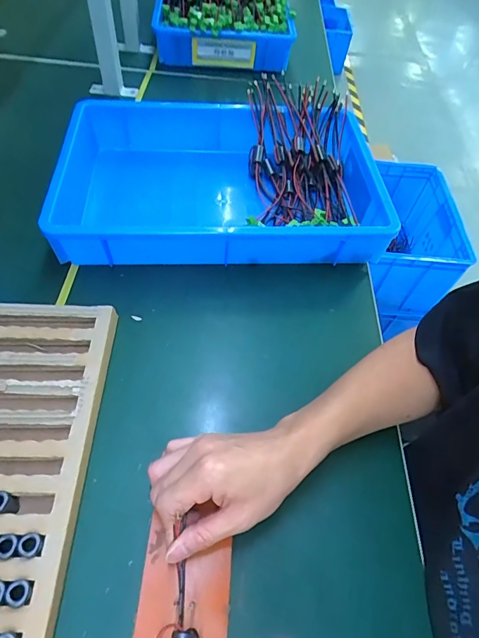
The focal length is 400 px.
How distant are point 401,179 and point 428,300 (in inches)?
13.39

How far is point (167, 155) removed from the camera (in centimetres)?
63.9

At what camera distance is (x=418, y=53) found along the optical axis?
1.793 meters

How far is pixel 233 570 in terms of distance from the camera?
0.344m

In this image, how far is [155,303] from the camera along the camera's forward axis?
1.627 feet

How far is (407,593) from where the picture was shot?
13.62 inches

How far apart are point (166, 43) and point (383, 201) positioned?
51.2 centimetres

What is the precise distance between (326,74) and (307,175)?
0.961 ft

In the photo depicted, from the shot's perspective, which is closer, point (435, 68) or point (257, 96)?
point (257, 96)

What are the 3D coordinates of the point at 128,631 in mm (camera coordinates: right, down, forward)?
(-88, 246, 322)

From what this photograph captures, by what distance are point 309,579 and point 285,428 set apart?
12.6cm

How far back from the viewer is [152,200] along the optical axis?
1.983 feet

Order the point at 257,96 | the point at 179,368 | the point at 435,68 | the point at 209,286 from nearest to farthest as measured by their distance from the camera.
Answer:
1. the point at 179,368
2. the point at 209,286
3. the point at 257,96
4. the point at 435,68

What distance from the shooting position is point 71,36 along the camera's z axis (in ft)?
2.246

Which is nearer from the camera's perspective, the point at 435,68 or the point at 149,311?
the point at 149,311

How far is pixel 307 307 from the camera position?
1.696 feet

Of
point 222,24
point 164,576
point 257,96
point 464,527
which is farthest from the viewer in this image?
point 222,24

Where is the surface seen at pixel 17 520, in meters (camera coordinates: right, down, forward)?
(-0.183, 0.166, 0.336)

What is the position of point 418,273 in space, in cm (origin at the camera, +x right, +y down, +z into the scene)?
(43.6, -10.9, 97.9)

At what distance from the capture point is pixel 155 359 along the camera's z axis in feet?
1.495

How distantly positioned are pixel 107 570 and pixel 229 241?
34.6cm

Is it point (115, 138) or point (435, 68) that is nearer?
point (115, 138)

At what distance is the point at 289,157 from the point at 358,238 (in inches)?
7.66
